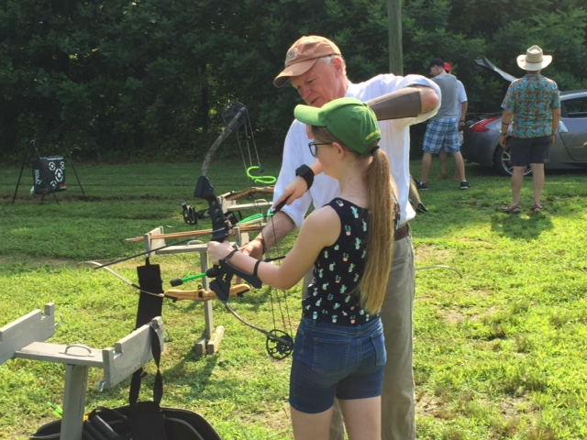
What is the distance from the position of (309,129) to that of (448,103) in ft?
27.9

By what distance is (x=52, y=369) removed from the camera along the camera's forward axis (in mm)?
4395

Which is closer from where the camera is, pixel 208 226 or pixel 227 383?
pixel 227 383

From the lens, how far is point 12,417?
384 centimetres

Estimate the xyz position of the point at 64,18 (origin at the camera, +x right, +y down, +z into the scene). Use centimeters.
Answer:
(-577, -507, 1722)

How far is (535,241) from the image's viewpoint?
694cm

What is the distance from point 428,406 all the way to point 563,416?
69cm

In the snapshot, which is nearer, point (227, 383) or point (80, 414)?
point (80, 414)

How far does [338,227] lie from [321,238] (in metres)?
0.07

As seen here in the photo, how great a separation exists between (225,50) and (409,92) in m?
14.2

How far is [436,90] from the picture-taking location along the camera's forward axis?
275 centimetres

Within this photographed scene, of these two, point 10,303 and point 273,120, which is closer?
point 10,303

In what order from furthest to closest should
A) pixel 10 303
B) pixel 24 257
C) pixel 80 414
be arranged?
pixel 24 257 → pixel 10 303 → pixel 80 414

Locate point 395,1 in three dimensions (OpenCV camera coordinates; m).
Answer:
(1.35, -2.89, 9.04)

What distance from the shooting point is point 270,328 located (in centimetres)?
502

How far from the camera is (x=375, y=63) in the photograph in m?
14.5

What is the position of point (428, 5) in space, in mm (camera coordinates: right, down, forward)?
(2935, -4646, 14828)

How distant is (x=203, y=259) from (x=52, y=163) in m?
6.67

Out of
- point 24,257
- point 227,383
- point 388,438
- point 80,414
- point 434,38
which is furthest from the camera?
point 434,38

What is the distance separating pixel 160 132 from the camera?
57.5ft

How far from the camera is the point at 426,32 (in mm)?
14164

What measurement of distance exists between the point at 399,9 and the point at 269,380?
6.58 meters

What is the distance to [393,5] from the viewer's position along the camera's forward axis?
913 centimetres
